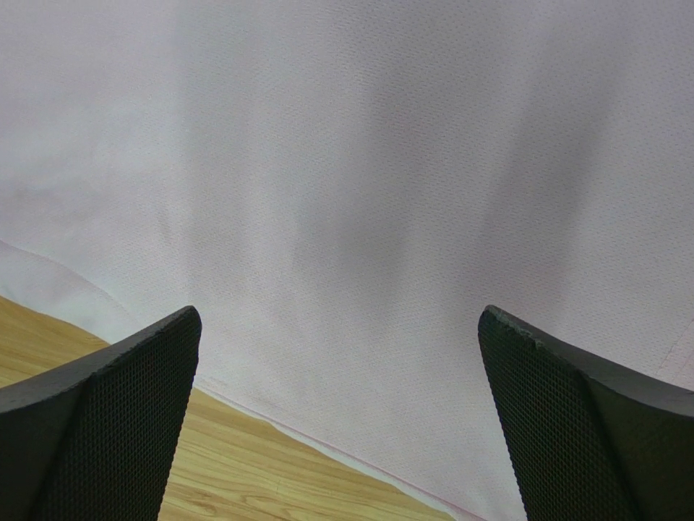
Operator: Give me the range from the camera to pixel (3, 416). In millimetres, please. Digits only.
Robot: 66
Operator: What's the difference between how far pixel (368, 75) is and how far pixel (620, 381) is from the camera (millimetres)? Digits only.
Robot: 83
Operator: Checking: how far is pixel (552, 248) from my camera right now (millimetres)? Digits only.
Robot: 174
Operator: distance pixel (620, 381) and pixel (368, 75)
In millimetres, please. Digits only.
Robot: 129
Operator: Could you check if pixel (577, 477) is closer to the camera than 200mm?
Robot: yep
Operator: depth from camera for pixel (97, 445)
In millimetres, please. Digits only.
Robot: 88
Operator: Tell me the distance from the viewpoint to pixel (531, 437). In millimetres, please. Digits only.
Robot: 111
